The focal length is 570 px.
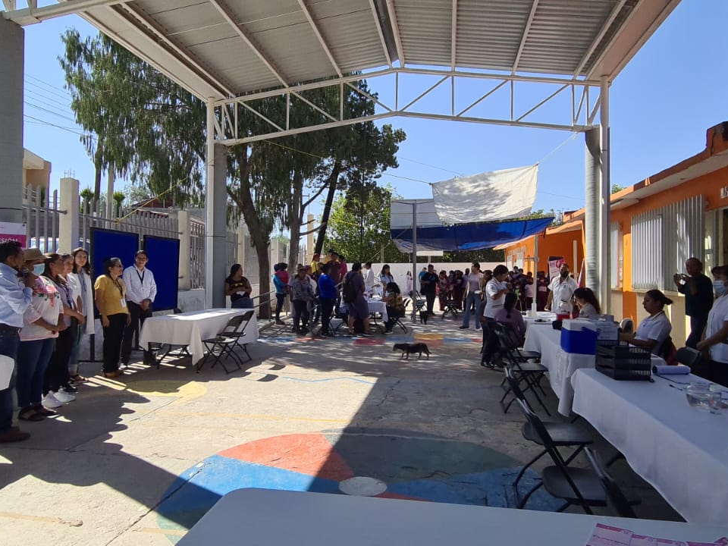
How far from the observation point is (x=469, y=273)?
13.9 m

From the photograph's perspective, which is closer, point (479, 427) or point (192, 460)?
point (192, 460)

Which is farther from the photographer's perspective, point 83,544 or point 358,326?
point 358,326

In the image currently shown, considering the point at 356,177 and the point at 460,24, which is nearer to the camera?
the point at 460,24

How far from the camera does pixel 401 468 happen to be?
394cm

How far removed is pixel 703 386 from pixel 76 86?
13.5m

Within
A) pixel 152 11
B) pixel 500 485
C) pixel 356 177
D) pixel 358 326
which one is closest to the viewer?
pixel 500 485

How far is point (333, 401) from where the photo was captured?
19.3 ft

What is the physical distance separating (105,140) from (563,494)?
12.8 m

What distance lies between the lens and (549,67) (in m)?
9.51

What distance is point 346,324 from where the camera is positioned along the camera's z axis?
12.6 m

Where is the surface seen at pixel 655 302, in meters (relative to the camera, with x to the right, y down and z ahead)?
(2.58, 0.27, 5.15)

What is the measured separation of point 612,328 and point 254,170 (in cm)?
1100

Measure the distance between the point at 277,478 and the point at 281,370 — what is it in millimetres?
3991

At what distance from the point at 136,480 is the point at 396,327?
10.0 m

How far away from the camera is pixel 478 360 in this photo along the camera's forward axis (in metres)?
8.73

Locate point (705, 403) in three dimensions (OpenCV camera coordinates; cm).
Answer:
(179, 68, 306)

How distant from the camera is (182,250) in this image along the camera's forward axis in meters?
10.6

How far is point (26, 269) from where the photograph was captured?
15.1 ft

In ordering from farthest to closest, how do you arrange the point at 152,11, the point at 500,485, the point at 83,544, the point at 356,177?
the point at 356,177 → the point at 152,11 → the point at 500,485 → the point at 83,544

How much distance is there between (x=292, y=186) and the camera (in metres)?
15.0

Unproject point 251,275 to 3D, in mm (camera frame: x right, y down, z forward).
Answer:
(-3462, 84, 17494)

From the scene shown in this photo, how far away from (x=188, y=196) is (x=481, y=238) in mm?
7531
